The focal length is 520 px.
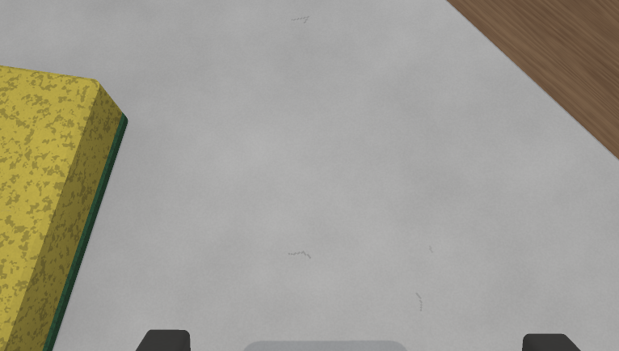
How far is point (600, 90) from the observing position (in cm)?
94.3

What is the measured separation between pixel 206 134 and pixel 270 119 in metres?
0.03

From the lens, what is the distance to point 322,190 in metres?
0.21

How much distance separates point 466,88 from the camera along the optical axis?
0.22 m

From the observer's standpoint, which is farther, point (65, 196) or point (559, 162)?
point (559, 162)

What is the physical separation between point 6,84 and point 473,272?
187 mm

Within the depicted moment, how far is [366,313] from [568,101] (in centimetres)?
88.5

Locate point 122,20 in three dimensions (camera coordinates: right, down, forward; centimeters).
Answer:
(-8.7, -7.2, 24.1)

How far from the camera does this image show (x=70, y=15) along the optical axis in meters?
0.24

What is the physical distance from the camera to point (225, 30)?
9.34 inches

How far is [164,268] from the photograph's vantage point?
20.0 centimetres

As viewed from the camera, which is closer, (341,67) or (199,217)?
(199,217)

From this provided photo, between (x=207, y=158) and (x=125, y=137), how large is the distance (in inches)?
1.45

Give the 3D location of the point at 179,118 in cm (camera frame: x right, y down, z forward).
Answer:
(-5.5, -2.4, 22.2)

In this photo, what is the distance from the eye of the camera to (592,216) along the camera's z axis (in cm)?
20.2

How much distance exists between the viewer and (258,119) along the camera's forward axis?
0.22 meters
